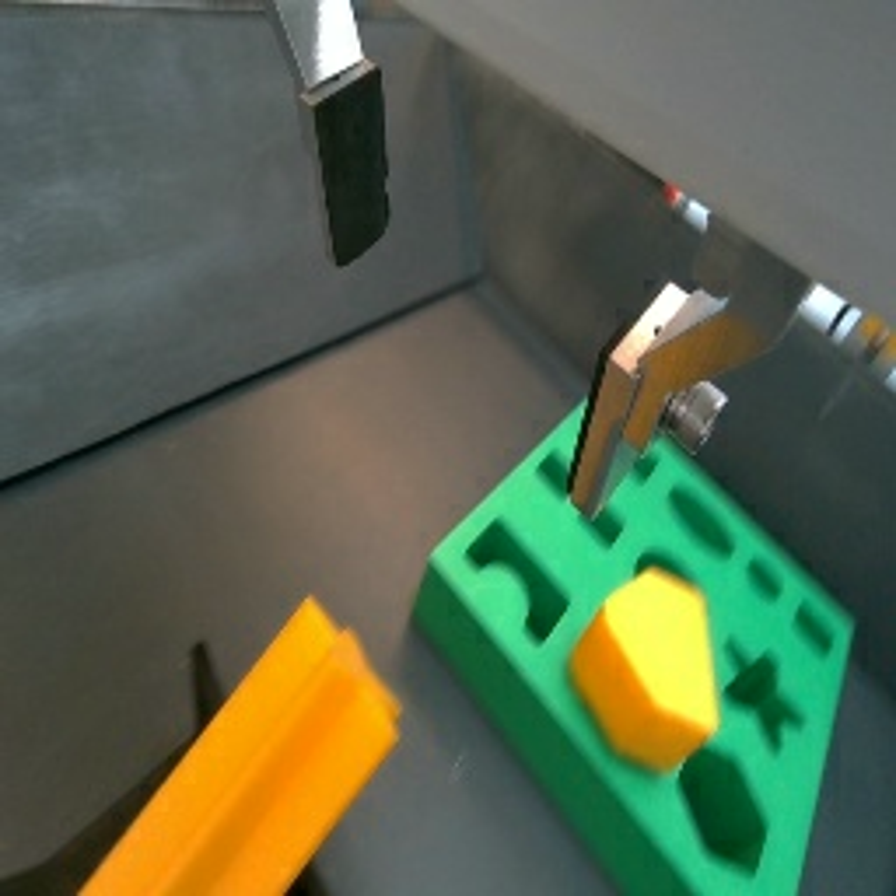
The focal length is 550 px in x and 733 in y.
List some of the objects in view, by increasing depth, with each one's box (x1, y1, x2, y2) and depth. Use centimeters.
- orange plastic block: [84, 598, 399, 896], 18.5 cm
- yellow hexagonal block: [570, 567, 721, 770], 26.5 cm
- green shape sorting board: [413, 410, 850, 896], 32.8 cm

